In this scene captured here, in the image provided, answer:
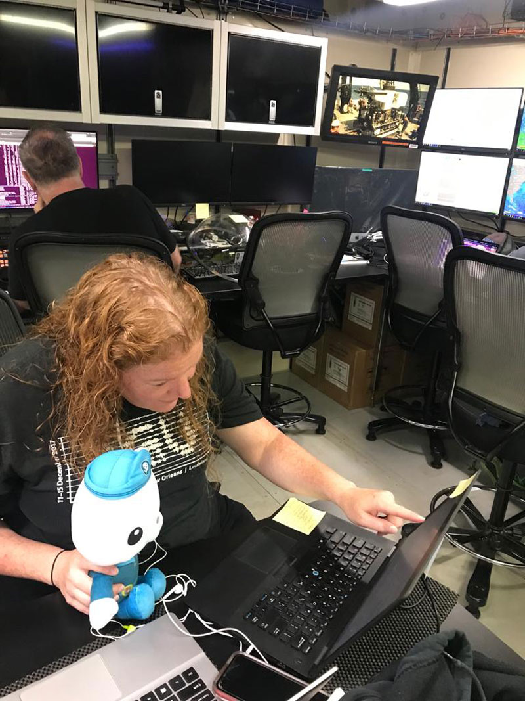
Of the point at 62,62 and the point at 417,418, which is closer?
the point at 62,62

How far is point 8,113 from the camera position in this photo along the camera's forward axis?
2293mm

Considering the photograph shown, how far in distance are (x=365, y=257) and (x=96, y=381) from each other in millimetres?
2383

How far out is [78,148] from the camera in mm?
2584

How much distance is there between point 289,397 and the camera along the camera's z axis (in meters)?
3.14

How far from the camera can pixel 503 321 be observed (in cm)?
173

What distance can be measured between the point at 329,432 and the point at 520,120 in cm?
195

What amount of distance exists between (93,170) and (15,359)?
2.03 m

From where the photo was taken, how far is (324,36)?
3.22m

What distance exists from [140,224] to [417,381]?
1890mm

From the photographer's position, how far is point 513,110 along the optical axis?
298 cm

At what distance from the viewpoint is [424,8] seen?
11.2 ft

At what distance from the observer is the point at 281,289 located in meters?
2.39

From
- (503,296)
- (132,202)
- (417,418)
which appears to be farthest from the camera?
(417,418)

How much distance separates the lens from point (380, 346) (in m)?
2.97

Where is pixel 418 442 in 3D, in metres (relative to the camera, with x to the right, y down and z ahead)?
(0.78, 0.46, 2.77)

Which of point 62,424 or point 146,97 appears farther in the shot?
point 146,97

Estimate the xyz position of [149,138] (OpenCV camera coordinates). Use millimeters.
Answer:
(-573, -1076, 2822)

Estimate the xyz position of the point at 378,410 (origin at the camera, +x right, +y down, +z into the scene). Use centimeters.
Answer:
(65, 33, 308)

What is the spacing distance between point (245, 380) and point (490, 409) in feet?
5.67

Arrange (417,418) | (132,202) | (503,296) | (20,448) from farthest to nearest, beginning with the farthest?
(417,418), (132,202), (503,296), (20,448)

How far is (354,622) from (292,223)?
66.0 inches

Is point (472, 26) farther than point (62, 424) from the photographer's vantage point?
Yes
